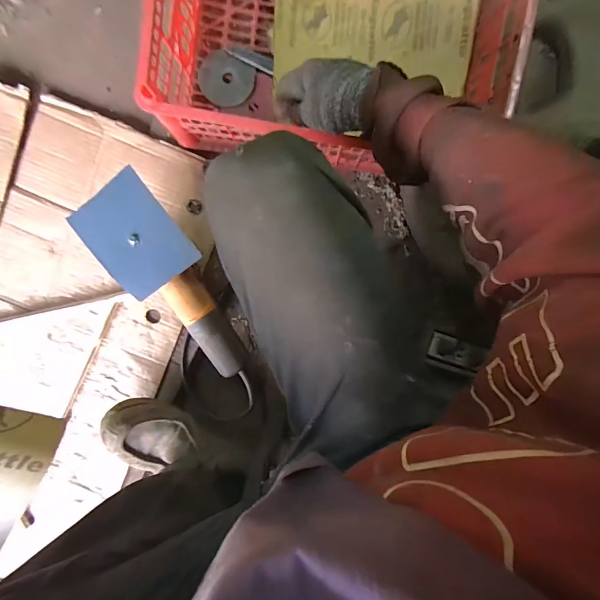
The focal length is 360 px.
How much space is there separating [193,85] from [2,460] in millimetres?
514

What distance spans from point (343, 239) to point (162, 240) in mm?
301

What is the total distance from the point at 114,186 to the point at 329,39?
1.204ft

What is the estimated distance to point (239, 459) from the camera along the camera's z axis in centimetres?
55.5

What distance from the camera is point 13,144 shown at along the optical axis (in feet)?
1.793

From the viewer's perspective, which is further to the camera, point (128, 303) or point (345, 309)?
point (128, 303)

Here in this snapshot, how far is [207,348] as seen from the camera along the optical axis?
0.544 metres

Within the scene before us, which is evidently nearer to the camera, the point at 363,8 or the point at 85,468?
the point at 363,8

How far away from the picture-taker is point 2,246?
0.566 meters

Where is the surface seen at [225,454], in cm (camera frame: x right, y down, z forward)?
(-11.5, 23.7, 55.2)

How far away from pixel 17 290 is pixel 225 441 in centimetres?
40.8

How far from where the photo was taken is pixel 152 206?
1.575ft

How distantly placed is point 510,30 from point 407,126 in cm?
23.3

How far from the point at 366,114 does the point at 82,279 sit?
0.490m

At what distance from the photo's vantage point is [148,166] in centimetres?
56.0

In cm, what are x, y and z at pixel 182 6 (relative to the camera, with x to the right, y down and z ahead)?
(-15.3, -38.2, 46.9)

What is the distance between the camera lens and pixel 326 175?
0.299 metres

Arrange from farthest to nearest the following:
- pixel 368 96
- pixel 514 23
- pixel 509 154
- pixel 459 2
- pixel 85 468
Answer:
pixel 85 468 → pixel 459 2 → pixel 514 23 → pixel 368 96 → pixel 509 154

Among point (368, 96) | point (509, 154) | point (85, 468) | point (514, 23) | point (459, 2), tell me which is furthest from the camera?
point (85, 468)

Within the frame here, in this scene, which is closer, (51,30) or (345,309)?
(345,309)

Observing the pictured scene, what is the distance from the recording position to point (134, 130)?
557mm

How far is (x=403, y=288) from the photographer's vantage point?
0.614 m

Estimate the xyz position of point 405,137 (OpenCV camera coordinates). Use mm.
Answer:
(102, -157, 348)
